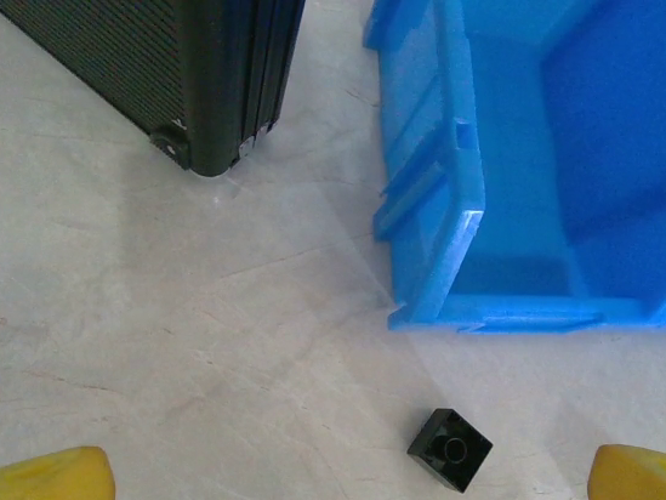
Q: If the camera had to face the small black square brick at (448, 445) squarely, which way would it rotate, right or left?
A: right
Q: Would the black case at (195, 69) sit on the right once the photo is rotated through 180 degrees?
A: yes
